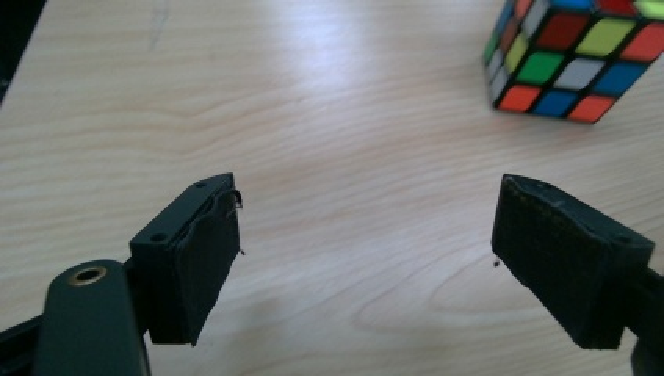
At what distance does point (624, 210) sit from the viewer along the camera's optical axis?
0.153 metres

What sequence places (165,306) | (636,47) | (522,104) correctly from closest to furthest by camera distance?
(165,306)
(636,47)
(522,104)

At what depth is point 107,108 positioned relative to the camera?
177mm

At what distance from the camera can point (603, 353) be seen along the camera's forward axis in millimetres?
113

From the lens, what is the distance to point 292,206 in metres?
0.147

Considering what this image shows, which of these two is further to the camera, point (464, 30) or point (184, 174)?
point (464, 30)

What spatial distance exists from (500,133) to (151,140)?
0.178 metres

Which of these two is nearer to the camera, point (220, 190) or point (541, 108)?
point (220, 190)

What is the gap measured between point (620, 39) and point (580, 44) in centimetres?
1.5

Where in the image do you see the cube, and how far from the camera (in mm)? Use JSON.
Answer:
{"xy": [575, 60], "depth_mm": 159}

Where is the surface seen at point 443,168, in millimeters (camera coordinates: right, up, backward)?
(54, 9, -163)

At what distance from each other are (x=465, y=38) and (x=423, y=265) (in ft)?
0.569

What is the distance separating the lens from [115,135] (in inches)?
6.56

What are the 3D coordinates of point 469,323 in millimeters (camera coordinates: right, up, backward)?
(49, -49, -122)

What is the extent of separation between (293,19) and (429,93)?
0.111m

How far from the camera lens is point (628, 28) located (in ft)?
0.476

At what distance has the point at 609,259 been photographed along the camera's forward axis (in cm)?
6.0

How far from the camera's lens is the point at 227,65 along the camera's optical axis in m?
0.202
